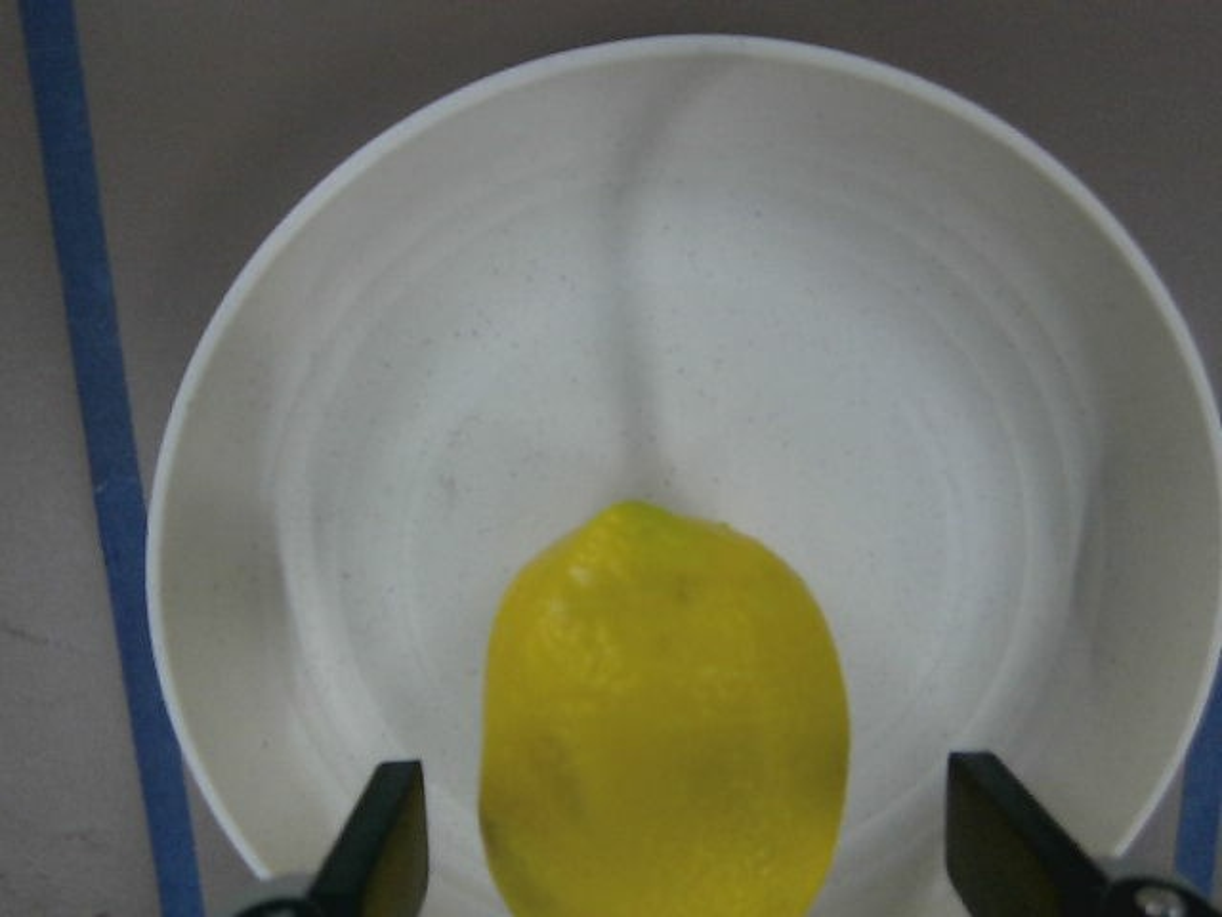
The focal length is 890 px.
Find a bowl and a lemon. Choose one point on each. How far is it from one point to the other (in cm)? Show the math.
Bowl: at (757, 285), depth ≈ 17.2 cm
Lemon: at (663, 774), depth ≈ 13.6 cm
Difference across the image ≈ 8.5 cm
Depth difference = 17.2 - 13.6 = 3.6 cm
Distance = sqrt(difference across the image^2 + depth difference^2) = sqrt(8.5^2 + 3.6^2) = 9.2 cm
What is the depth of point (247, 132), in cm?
16.8
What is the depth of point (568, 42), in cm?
16.6
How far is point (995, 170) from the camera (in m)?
0.154
